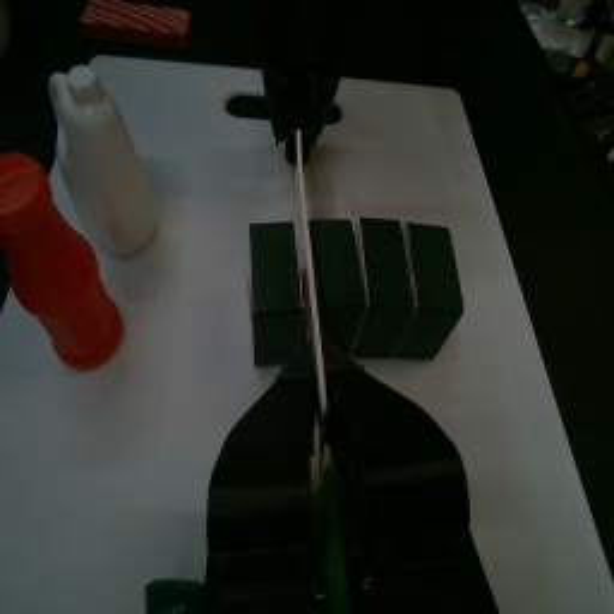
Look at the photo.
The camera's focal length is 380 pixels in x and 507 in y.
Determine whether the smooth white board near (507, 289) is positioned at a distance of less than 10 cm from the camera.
no
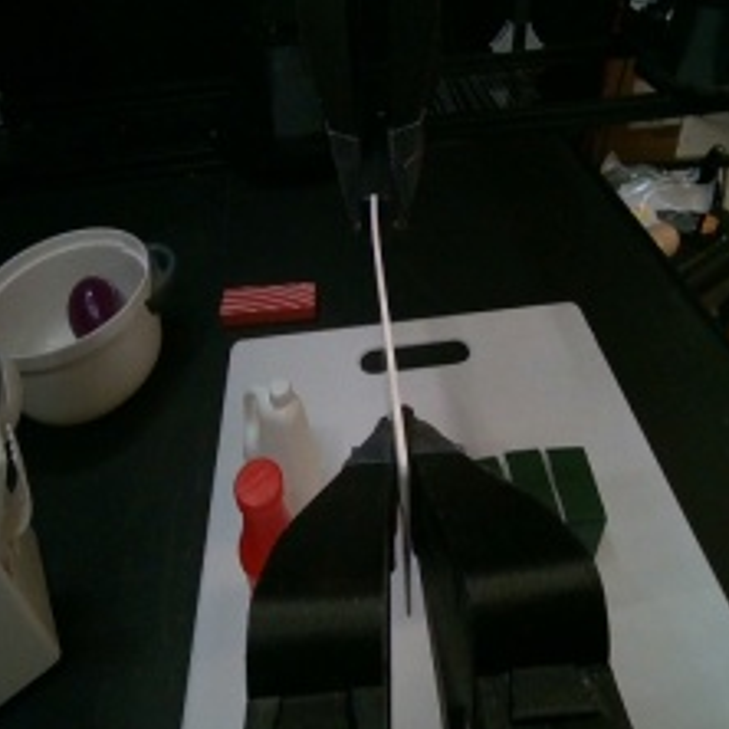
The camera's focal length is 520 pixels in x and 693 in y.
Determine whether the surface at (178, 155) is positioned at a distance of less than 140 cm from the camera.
yes
